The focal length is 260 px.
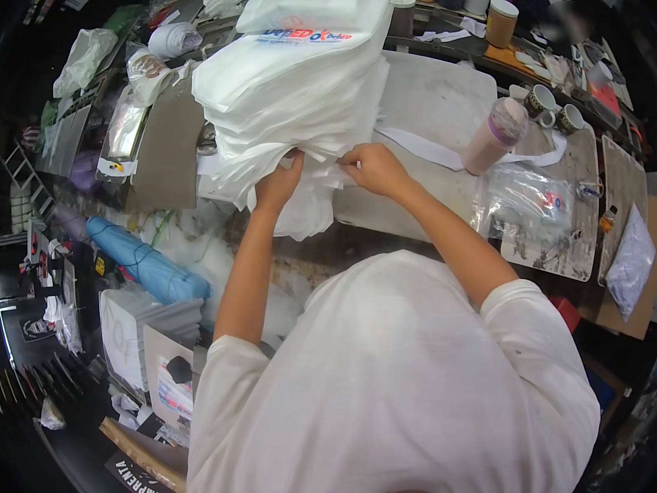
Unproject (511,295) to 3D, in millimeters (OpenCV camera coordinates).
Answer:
(246, 68, 274)

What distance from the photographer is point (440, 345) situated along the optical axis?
0.229m

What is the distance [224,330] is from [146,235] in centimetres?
196.9

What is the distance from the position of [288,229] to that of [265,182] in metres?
0.195

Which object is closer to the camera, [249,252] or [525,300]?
[525,300]

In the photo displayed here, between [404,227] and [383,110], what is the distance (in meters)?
0.316

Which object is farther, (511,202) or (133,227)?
(133,227)

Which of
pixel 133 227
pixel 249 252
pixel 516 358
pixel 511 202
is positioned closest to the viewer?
pixel 516 358

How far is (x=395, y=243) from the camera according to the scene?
1566 millimetres

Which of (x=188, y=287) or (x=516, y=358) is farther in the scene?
(x=188, y=287)

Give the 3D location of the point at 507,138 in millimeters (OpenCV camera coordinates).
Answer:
(322, -192, 342)

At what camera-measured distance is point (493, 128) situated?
0.349 metres

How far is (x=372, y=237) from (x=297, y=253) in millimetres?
453

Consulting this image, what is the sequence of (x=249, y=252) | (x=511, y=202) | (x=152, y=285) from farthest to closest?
(x=152, y=285) → (x=511, y=202) → (x=249, y=252)

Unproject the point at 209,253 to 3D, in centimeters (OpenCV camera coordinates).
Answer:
(-82.2, 5.0, 161.9)

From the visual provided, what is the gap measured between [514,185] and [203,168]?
35.43 inches

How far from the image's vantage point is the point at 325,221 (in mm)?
579

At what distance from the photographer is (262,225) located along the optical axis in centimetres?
40.9

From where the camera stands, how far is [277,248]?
5.074 feet

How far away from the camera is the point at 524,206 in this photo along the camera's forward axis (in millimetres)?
495

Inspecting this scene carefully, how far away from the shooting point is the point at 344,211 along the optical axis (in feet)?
2.081

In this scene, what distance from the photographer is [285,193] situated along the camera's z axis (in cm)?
41.4

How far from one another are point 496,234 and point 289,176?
1.736 ft
